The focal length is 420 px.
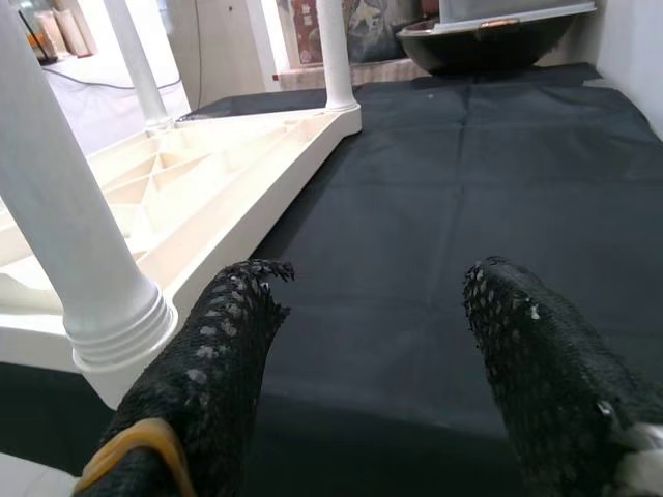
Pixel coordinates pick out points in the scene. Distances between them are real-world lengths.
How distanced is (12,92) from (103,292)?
0.290 ft

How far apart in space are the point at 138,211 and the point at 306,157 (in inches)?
7.12

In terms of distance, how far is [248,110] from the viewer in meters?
0.865

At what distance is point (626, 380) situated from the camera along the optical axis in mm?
58

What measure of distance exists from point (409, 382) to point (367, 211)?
20.3cm

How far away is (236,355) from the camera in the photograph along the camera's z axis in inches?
2.77

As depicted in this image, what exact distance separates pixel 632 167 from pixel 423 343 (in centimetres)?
28.6

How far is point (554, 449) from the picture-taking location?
6.5 centimetres

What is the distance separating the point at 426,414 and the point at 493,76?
2.351 feet

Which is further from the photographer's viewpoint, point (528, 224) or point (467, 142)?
point (467, 142)

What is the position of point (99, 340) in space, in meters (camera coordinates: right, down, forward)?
(-0.109, 0.045, 0.195)

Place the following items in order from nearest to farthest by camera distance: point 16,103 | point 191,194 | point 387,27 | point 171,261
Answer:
point 16,103 < point 171,261 < point 191,194 < point 387,27

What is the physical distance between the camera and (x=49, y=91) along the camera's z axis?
0.171 metres

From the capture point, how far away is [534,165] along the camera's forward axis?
0.414m

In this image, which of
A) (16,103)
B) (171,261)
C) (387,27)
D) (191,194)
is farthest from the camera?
(387,27)

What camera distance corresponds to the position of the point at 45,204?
6.89 inches

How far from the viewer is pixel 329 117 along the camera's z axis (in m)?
0.574

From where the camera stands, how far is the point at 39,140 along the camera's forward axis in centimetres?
16.8

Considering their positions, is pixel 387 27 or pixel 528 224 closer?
pixel 528 224

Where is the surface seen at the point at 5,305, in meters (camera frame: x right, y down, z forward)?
(-0.215, 0.041, 0.274)

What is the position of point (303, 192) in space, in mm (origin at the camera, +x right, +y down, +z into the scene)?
(-34, -55, 455)

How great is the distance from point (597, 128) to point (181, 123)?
582 mm

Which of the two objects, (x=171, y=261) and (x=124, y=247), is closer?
(x=124, y=247)
